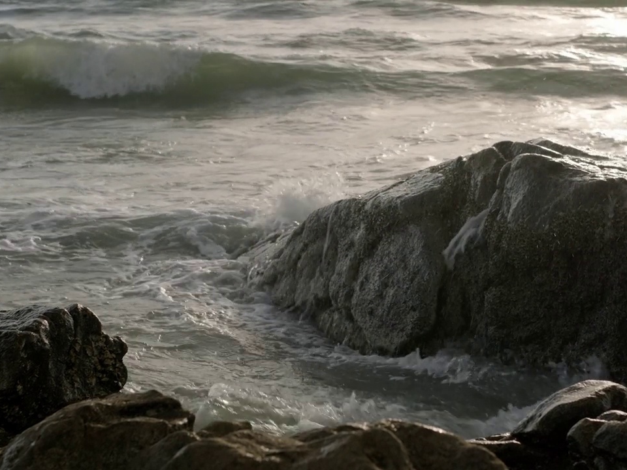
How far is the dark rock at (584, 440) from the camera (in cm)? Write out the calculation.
Edge pixels: (596, 418), (580, 455)
True size ≈ 12.9 cm
Apparent size = √((596 − 580)² + (455 − 418)²) = 40 px
Focal length ≈ 910 px
Depth = focal length × true size ÷ apparent size = 910 × 12.9 ÷ 40 = 293.5 cm
